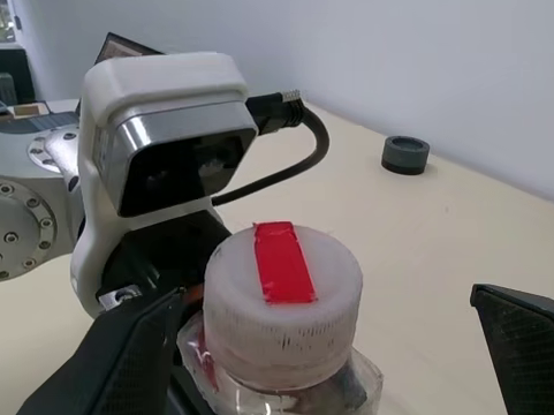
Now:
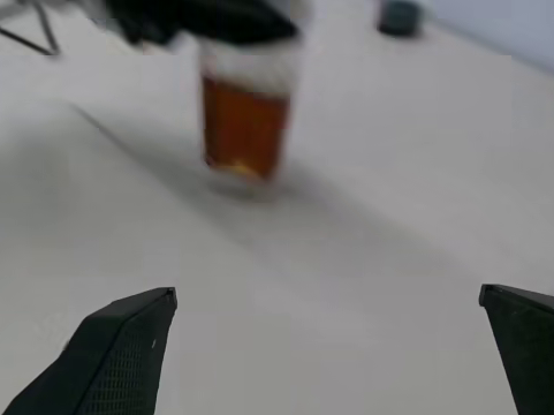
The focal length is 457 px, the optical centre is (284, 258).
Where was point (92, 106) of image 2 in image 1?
hidden
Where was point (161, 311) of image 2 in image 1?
on the gripper
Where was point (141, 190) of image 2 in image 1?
hidden
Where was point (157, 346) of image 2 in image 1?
on the gripper
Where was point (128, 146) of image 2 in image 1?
hidden
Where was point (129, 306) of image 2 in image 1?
on the gripper
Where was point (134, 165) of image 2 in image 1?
hidden
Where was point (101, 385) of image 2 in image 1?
on the gripper
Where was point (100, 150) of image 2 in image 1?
hidden
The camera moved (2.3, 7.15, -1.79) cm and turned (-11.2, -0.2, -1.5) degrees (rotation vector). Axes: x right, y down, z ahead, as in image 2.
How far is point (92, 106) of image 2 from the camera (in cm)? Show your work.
Same point in image 1: hidden, so can't triangulate
Depth ≈ 37.2 cm
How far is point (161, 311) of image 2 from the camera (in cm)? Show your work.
Same point in image 1: it moves with the camera, so can't triangulate
Depth ≈ 9.3 cm
